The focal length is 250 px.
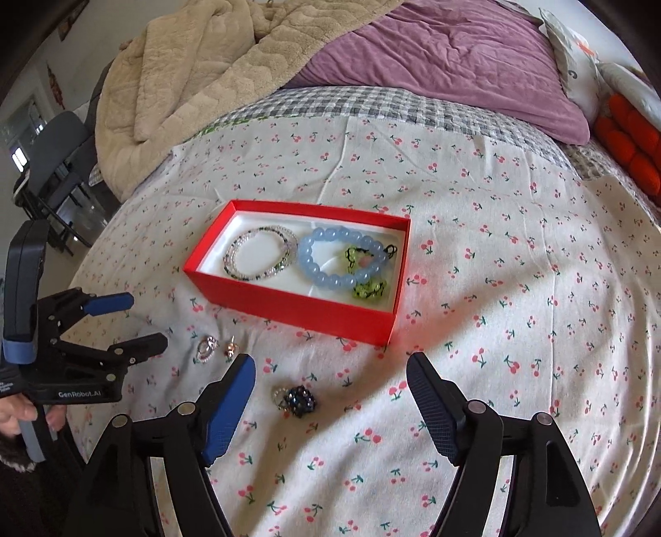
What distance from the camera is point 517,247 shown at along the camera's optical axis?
8.99 inches

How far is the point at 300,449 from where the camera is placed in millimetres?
155

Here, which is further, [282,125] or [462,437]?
[282,125]

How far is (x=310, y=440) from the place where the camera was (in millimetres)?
157

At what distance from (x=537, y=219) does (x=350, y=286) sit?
26.3cm

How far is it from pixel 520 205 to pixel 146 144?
0.807 metres

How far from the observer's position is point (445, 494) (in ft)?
0.421

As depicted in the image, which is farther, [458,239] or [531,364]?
[458,239]

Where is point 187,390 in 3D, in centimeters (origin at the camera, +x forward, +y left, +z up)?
(19.5, 13.4, -9.3)

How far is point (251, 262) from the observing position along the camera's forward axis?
0.217 metres

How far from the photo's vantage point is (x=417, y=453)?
15.1cm

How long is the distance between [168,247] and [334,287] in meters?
0.247

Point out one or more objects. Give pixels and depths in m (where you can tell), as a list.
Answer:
- red box (289,305): 0.183 m
- purple duvet (433,53)
- dark chair (53,166)
- beige blanket (198,70)
- blue bead bracelet (330,264)
- dark beaded ring (298,398)

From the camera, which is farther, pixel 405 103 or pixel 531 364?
pixel 405 103

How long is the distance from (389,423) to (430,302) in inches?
4.29

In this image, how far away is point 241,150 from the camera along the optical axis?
1.230 feet

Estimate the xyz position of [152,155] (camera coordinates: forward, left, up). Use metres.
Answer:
(0.441, 0.438, 0.330)

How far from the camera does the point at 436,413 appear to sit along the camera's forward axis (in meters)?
0.079
